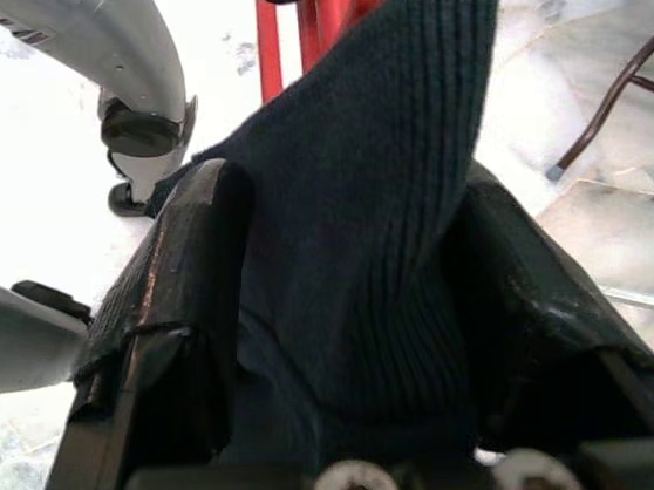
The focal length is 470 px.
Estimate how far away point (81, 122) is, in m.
0.826
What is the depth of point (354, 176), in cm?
6.6
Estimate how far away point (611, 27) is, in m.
1.000
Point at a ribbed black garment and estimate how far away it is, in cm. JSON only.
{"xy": [355, 158], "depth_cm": 6.5}
